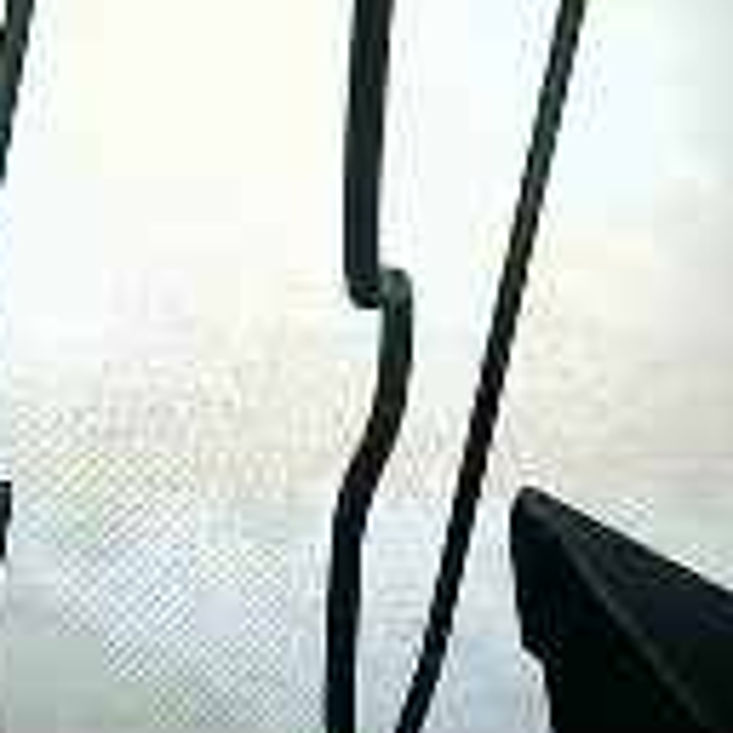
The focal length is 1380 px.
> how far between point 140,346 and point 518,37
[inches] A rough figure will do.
Estimated: 3 in.
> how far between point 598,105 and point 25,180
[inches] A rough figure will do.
Estimated: 4 in.
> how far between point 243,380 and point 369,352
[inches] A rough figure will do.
Estimated: 1 in.
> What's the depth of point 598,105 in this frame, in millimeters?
Somewhere near 247 mm.
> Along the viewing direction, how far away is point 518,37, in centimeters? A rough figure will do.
I'd estimate 24 cm.
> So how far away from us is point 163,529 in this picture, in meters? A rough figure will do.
Roughly 0.25 m from the viewpoint.
